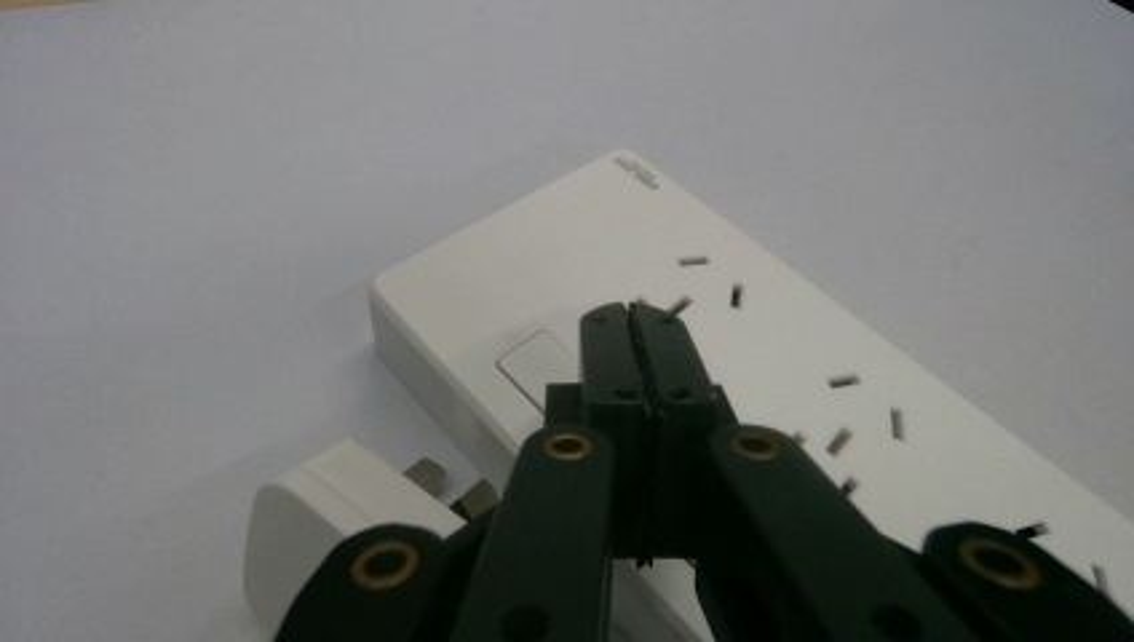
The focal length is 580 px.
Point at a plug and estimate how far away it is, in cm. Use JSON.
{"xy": [332, 514], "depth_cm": 8.3}
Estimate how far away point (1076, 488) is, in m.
0.121
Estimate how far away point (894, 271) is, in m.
0.189
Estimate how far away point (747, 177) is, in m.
0.207
